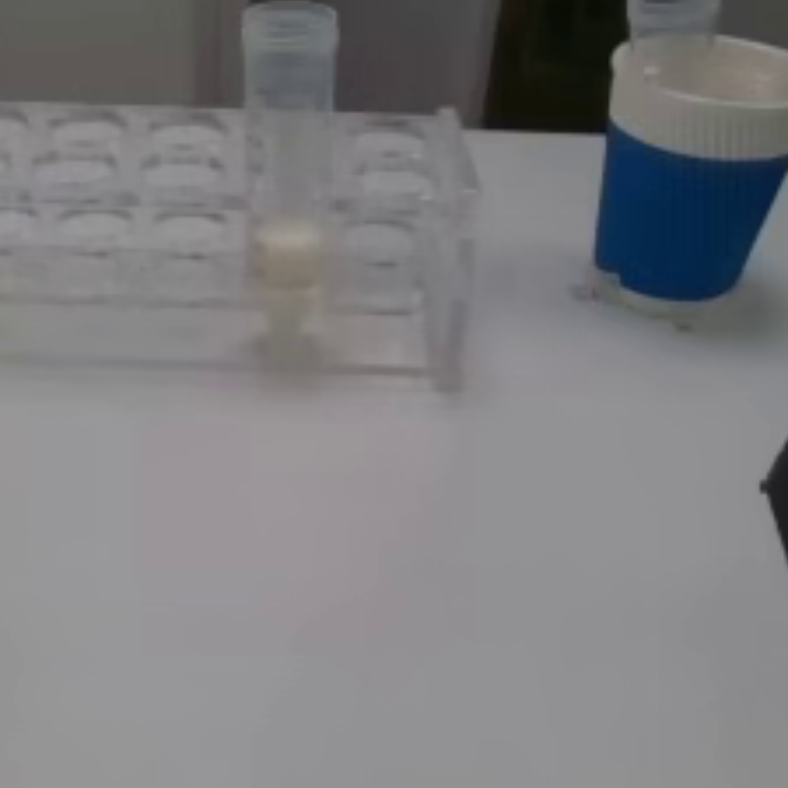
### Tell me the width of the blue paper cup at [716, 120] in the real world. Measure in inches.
The blue paper cup at [716, 120]: about 2.4 in.

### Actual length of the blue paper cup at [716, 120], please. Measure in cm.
My estimate is 10.1 cm.

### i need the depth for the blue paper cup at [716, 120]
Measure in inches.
Approximately 15.6 in.

